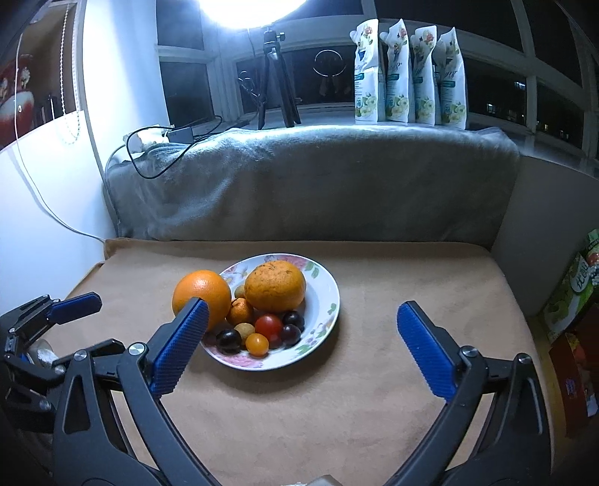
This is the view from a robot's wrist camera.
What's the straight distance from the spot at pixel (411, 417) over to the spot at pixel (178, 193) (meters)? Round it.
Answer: 0.46 m
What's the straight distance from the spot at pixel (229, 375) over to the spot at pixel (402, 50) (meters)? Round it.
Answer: 0.59 m
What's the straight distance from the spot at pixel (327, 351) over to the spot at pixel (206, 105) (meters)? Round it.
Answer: 1.12 m
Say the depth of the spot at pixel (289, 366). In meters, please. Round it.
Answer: 0.22 m
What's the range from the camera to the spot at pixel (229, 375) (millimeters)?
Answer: 212 mm
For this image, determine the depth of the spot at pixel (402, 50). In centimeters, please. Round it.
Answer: 30 cm
